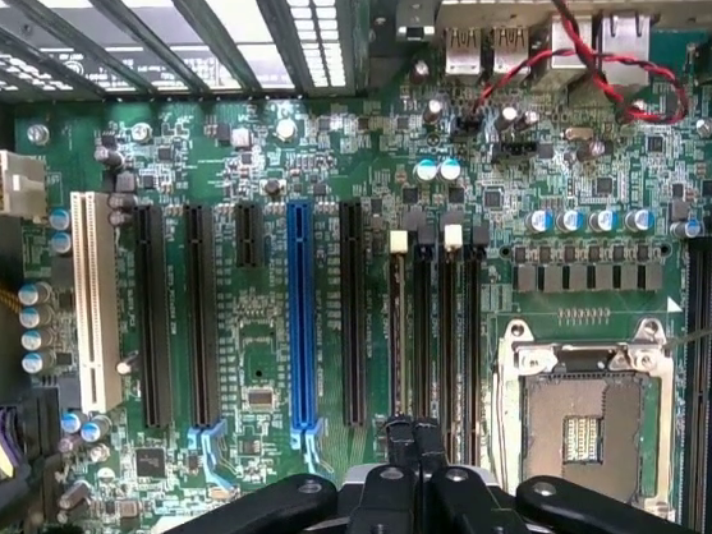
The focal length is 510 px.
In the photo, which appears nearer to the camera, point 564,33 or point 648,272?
point 564,33

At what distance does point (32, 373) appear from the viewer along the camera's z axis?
0.208 metres

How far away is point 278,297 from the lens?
20.7cm

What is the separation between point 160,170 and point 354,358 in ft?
0.357

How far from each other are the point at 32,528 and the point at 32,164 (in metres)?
0.141

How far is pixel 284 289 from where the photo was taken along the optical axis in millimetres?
206

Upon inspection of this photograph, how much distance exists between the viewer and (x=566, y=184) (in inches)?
7.98

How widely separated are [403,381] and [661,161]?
138mm

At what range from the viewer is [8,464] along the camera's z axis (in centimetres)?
17.0

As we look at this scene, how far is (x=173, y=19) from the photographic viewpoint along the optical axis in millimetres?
139

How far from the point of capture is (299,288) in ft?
0.655

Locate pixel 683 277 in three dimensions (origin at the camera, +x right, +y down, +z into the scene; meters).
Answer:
(0.135, 0.004, 0.203)

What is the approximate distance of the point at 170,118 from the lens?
0.204 m

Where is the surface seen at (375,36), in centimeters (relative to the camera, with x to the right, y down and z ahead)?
(0.7, -8.4, 18.6)

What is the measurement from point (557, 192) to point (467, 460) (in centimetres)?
11.6

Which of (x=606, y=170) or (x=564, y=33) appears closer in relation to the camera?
(x=564, y=33)

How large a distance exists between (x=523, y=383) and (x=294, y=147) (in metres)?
0.134

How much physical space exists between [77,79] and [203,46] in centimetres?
5.9

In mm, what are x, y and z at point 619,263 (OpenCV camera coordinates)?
(106, -1, 199)

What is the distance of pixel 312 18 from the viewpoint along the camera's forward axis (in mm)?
135
